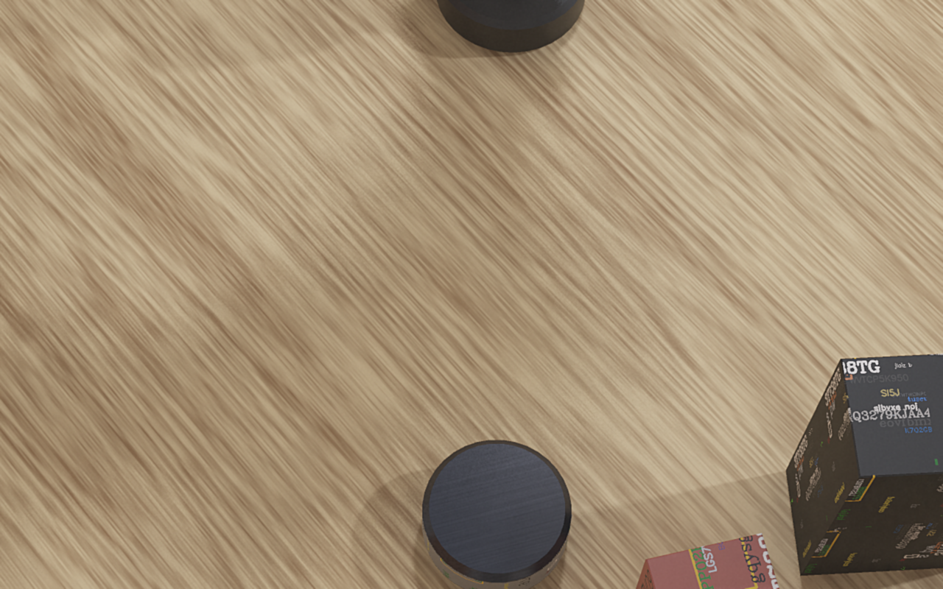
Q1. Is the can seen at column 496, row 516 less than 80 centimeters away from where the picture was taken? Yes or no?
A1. no

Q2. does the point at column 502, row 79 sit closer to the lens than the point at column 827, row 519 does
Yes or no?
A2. no

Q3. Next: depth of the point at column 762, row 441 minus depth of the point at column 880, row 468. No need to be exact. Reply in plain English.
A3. The extra depth of the point at column 762, row 441 over the point at column 880, row 468 is 19 centimeters.

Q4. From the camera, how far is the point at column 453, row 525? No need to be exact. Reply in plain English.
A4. The point at column 453, row 525 lies at roughly 106 centimeters from the camera.

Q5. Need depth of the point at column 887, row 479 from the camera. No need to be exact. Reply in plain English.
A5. The photo places the point at column 887, row 479 at a depth of 94 centimeters.

